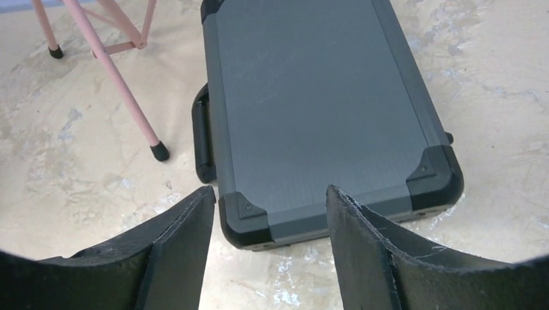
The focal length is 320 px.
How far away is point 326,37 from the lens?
333 mm

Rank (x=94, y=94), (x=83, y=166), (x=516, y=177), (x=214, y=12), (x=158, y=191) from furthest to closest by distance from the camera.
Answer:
(x=94, y=94)
(x=83, y=166)
(x=158, y=191)
(x=214, y=12)
(x=516, y=177)

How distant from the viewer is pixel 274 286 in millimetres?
359

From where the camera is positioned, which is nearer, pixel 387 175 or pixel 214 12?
pixel 387 175

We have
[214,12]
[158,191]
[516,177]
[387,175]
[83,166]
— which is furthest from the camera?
[83,166]

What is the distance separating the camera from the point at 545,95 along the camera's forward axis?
358 millimetres

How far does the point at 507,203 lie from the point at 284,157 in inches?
9.44

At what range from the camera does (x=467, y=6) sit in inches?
16.44

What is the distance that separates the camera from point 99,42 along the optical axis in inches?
14.10

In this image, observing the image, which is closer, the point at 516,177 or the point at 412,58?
the point at 412,58

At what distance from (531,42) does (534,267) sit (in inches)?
18.39

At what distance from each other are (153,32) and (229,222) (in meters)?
0.403

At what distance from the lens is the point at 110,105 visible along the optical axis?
1.665ft

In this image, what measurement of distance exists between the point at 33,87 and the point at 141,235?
0.641 metres

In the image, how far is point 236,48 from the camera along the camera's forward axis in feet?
1.170

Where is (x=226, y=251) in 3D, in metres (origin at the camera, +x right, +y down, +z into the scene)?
(-0.058, 0.116, 0.384)

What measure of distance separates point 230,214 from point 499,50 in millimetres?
375

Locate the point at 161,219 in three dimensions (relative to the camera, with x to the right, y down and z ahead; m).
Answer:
(-0.035, 0.020, 0.099)

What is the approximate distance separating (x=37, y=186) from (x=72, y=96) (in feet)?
0.516

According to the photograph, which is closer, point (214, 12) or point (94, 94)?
point (214, 12)

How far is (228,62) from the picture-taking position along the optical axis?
0.353 metres

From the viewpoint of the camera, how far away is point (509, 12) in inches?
15.77

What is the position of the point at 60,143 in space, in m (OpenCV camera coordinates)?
(-0.344, -0.019, 0.506)
